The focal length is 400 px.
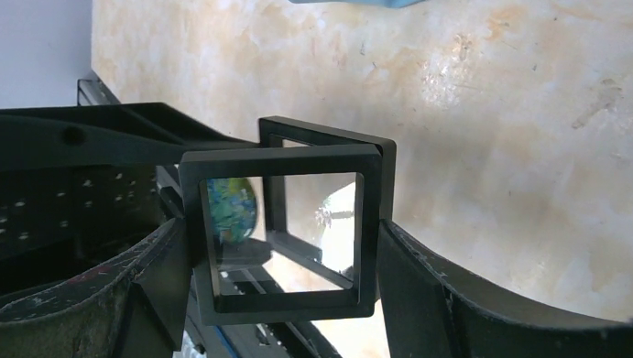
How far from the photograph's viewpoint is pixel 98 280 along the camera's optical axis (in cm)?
8.5

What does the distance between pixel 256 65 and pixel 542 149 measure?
0.640ft

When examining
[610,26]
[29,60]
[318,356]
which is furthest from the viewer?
[29,60]

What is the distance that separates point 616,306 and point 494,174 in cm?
6.2

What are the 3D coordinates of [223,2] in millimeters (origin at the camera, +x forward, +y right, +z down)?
(305, -74, -139)

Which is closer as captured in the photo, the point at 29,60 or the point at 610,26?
the point at 610,26

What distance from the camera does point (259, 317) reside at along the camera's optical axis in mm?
152

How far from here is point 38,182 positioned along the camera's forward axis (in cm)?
16.1

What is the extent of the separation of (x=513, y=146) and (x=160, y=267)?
14.0 cm

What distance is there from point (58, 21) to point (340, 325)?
0.632m

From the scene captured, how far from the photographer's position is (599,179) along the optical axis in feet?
0.473

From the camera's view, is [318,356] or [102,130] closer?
[102,130]

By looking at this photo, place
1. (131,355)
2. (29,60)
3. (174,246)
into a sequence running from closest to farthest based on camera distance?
1. (131,355)
2. (174,246)
3. (29,60)

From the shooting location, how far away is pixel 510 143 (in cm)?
16.4

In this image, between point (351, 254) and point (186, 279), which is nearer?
point (186, 279)

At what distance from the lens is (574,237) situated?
15.2cm

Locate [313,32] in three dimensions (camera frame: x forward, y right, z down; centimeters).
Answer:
(23.7, -0.2, -8.8)

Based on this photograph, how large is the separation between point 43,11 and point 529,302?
0.722m

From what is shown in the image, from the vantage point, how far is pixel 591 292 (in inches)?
5.92

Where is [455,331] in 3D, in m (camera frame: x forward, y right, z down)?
(0.075, 0.026, 0.028)

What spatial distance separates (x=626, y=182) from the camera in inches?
5.48

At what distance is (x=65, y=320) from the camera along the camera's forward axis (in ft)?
0.194
